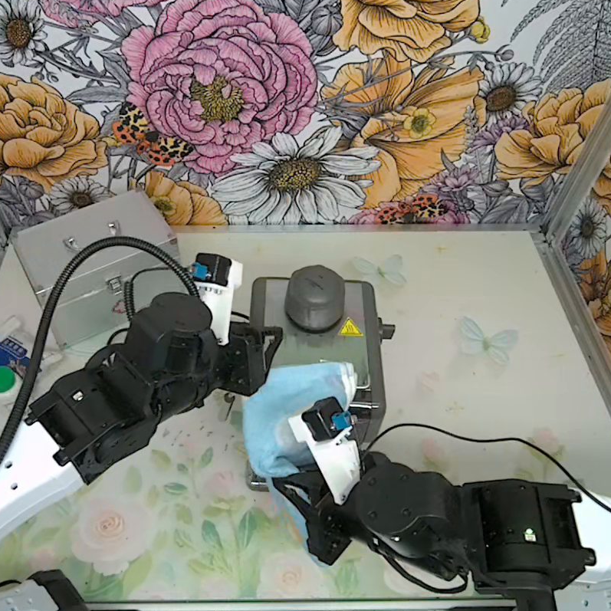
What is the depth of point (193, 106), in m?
1.051
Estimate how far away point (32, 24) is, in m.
0.936
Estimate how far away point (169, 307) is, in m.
0.514
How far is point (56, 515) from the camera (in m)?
0.863
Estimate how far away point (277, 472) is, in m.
0.604
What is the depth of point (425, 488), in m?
0.445
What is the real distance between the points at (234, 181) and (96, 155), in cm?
27.5
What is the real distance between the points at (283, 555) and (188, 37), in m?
0.814
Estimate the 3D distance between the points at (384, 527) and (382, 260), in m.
0.805
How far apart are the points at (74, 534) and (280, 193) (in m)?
0.735
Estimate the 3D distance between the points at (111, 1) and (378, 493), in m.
0.821
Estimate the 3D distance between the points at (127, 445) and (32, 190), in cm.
85.6
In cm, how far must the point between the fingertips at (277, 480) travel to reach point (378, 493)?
19.7
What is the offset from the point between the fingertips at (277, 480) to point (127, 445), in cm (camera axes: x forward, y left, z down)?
-14.2, 13.2, -7.8
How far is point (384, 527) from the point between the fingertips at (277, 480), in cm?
21.0
